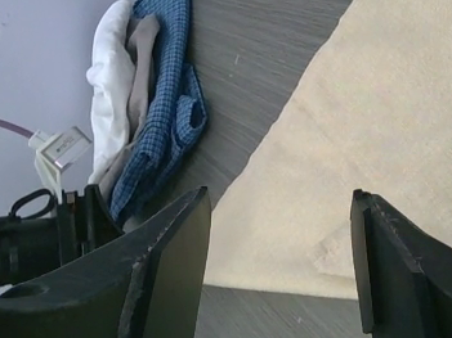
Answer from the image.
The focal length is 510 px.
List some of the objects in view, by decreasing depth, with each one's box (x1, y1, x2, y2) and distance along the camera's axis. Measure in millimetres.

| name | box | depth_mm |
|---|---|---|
| gray cloth | [99, 15, 160, 202] | 604 |
| white cloth | [86, 0, 135, 184] | 573 |

